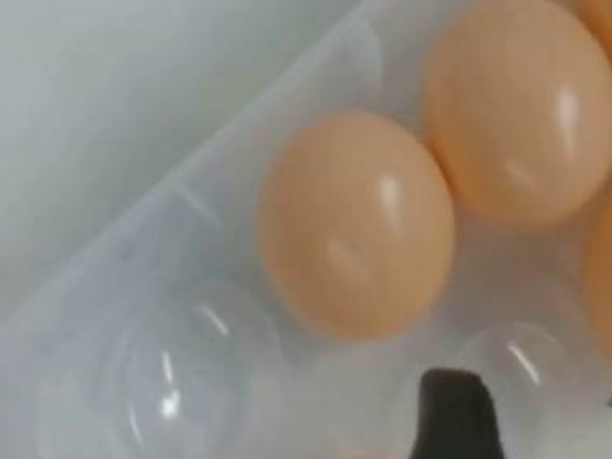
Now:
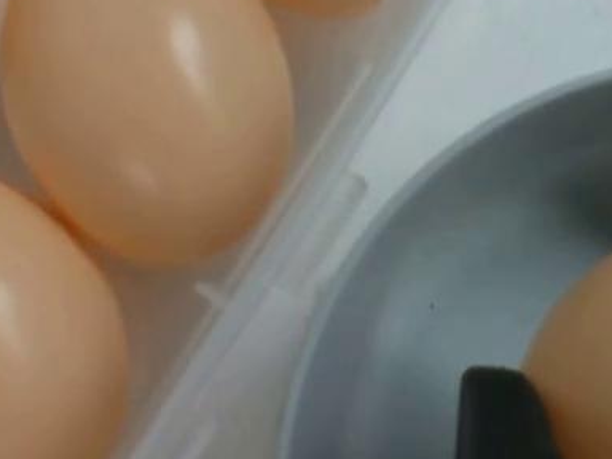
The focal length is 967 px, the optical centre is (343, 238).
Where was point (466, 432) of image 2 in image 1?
on the gripper
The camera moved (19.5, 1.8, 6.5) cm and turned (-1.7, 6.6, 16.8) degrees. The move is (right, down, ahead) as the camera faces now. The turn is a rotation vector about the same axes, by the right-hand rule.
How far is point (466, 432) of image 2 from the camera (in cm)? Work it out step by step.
Same point in image 1: it moves with the camera, so can't triangulate
Depth: about 9.7 cm
